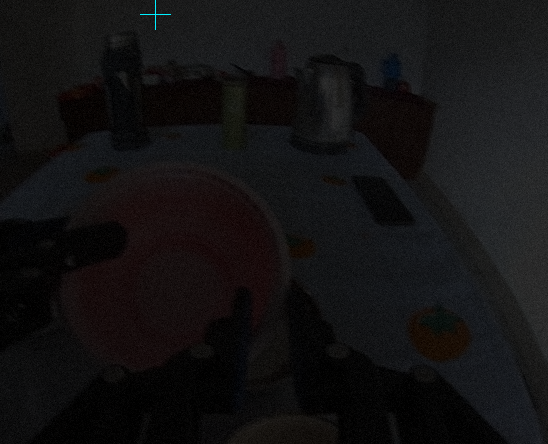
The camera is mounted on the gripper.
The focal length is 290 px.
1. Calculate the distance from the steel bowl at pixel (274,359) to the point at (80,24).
around 352.5 cm
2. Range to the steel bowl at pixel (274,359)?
around 22.0 cm
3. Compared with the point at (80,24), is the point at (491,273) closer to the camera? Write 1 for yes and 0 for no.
1
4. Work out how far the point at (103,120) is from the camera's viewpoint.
around 222.2 cm
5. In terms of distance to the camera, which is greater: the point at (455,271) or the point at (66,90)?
the point at (66,90)
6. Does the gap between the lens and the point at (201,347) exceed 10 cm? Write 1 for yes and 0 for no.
0
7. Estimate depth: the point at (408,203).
around 50.5 cm
